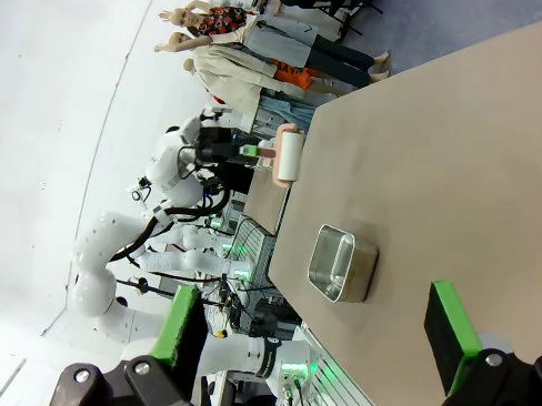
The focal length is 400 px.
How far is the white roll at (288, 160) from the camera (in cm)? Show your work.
Actual span ≈ 9.9 cm
Opposite edges: (285, 179), (293, 132)
Span in the image = sqrt((293 - 285)^2 + (179 - 132)^2) = 48 px
Depth = focal length * actual span / span in the image = 400 * 9.9 / 48 = 82.5 cm
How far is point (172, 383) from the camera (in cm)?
8.8
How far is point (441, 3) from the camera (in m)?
2.492
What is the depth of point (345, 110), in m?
1.072
